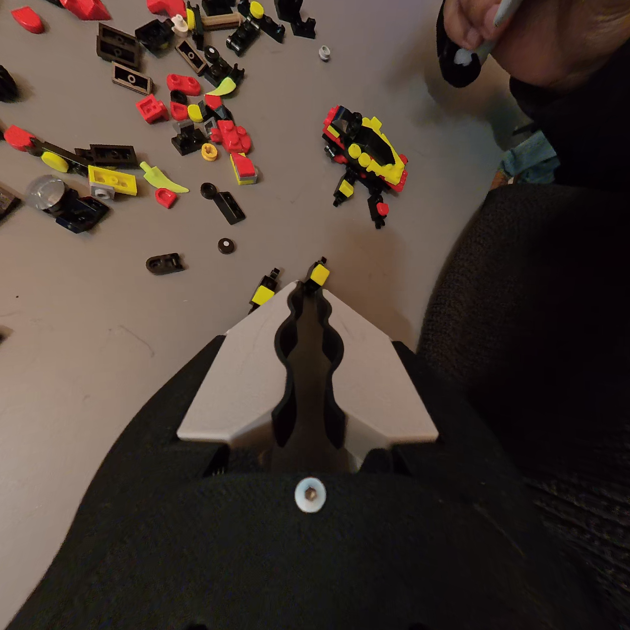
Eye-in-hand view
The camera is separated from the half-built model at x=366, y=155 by 6.4 inches.
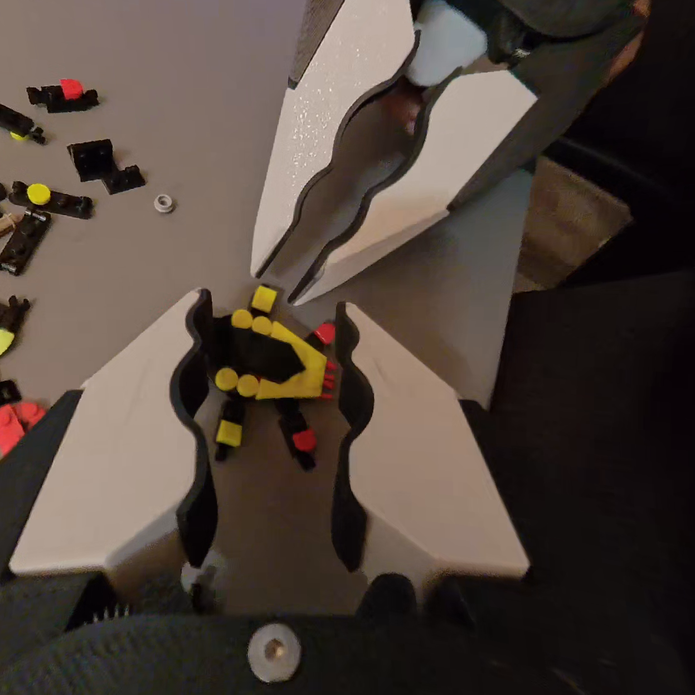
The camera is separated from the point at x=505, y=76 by 5.7 inches.
